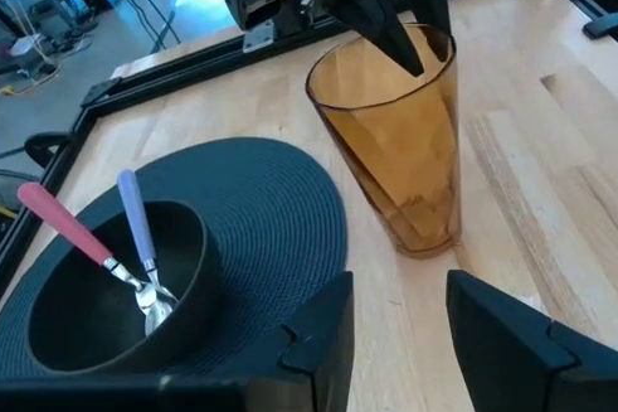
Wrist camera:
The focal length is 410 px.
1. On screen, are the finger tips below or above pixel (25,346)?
above
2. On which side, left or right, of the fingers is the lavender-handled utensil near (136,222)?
left
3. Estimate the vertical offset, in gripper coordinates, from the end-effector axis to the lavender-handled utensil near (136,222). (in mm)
down 65 millimetres
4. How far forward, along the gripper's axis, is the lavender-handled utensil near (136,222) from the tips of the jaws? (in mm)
213 millimetres
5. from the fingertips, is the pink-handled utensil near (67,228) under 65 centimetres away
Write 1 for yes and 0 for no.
1
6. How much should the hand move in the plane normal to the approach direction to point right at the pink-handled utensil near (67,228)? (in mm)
left 248 millimetres / down 68 millimetres
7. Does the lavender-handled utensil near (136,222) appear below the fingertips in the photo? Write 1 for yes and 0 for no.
0
